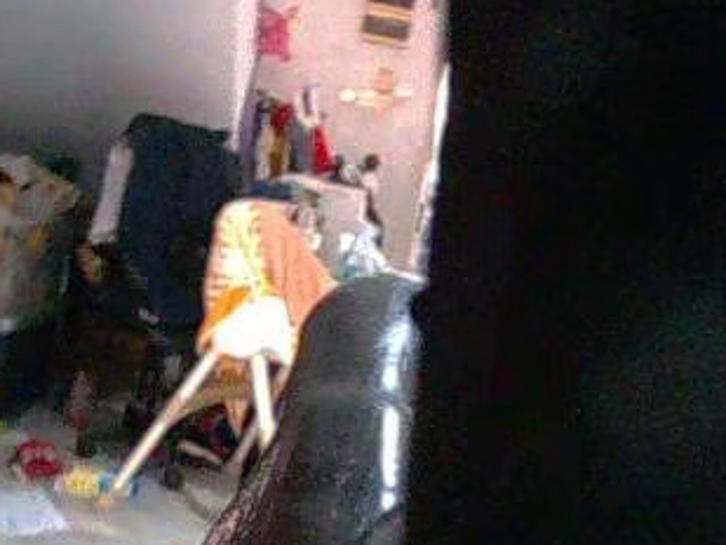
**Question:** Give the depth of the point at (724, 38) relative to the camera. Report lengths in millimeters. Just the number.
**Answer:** 53

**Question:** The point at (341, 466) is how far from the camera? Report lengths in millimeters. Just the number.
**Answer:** 71

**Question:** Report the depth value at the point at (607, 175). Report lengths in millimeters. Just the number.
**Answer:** 54

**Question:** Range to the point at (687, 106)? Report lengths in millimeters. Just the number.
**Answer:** 53

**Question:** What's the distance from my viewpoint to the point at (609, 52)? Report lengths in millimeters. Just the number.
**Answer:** 53

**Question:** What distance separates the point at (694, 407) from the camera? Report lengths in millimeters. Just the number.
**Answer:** 55

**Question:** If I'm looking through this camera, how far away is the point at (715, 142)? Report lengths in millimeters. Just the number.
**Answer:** 53

